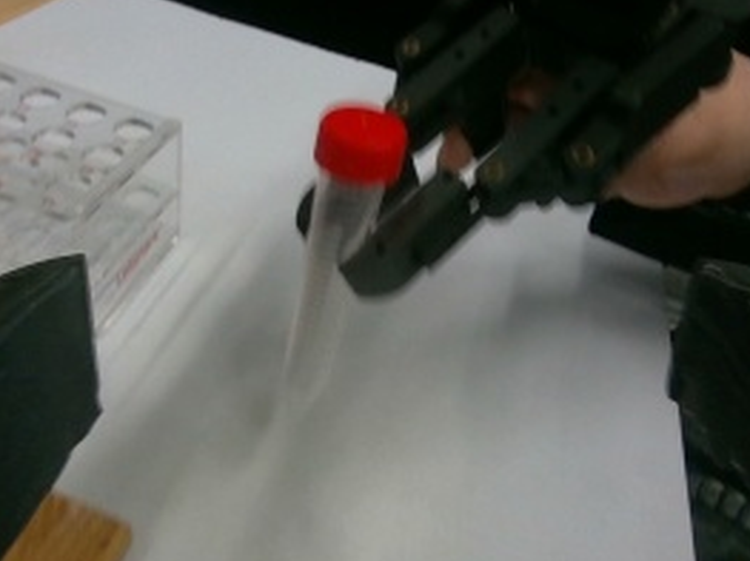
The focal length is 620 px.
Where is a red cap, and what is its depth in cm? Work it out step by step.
Location: (360, 135)
Opposite edges: (317, 135), (404, 153)
Span in the image = √((404 − 317)² + (153 − 135)²) = 89 px
Real span ≈ 2.1 cm
Depth = focal length × real span ÷ span in the image = 620 × 2.1 ÷ 89 = 14.6 cm
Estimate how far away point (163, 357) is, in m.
0.276
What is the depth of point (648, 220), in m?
0.352
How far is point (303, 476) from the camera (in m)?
0.246
